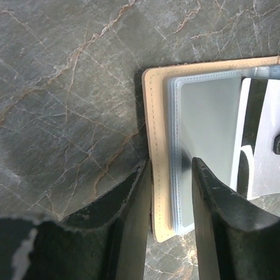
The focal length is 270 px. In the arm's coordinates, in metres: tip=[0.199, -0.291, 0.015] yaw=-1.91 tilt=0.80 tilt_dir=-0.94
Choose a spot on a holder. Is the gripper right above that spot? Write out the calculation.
Holder: at (156, 111)
Going straight down, the gripper lands at: (168, 163)
Error right in the image ≈ -0.006 m
Error up in the image ≈ 0.030 m
Image right, in the arm's axes = (cos(yaw), sin(yaw)) = (cos(-1.91), sin(-1.91)) = (-0.333, -0.943)
Image up, in the arm's axes = (-sin(yaw), cos(yaw)) = (0.943, -0.333)
Move = error right * image right + error up * image up = -0.006 * (-0.333, -0.943) + 0.030 * (0.943, -0.333) = (0.030, -0.004) m
Goal = tip + move = (0.199, -0.291) + (0.030, -0.004) = (0.229, -0.295) m
Length of the move = sqrt(0.030^2 + (-0.004)^2) = 0.030 m
Lined up (within 0.02 m)? 0.030 >= 0.02, so no
